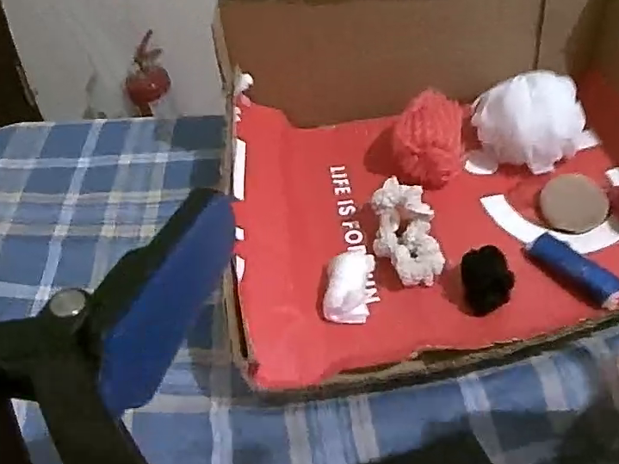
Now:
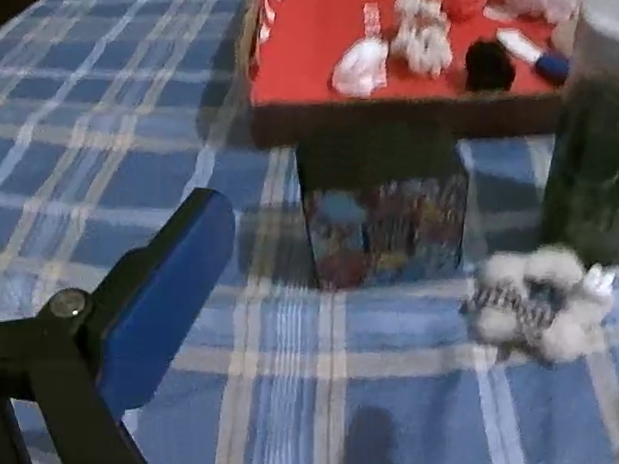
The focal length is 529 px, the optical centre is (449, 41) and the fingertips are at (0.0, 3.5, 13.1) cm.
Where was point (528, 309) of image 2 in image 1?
out of view
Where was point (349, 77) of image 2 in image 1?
[342, 309]
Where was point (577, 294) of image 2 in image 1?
out of view
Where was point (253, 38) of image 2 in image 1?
[234, 288]
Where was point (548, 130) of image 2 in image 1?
[553, 346]
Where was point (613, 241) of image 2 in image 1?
out of view
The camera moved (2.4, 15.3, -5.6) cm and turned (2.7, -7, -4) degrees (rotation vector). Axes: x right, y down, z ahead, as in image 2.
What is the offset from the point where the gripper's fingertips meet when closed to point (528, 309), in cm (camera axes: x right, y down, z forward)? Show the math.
Match in image 1: out of view, so can't triangulate
Estimated depth: about 20.1 cm
Right of the camera: about 3.3 cm
Down from the camera: about 11.3 cm
Offset = (right, down, depth) - fingertips = (3.3, 11.3, 20.1) - (0.0, 3.5, 13.1) = (3.3, 7.8, 7.0) cm
If I closed now, would that point be between the fingertips? no
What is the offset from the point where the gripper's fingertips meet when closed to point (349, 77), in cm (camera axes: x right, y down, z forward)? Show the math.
Match in image 1: (342, 309)
Lens distortion: too large to triangulate
Estimated depth: about 34.8 cm
Right of the camera = (x - centre x) * depth / focal length = (349 - 449) * 34.8 / 529 = -6.6 cm
Down from the camera = (y - centre y) * depth / focal length = (77 - 41) * 34.8 / 529 = 2.4 cm
Offset = (right, down, depth) - fingertips = (-6.6, 2.4, 34.8) - (0.0, 3.5, 13.1) = (-6.6, -1.1, 21.7) cm
If I closed now, would that point be between the fingertips? no
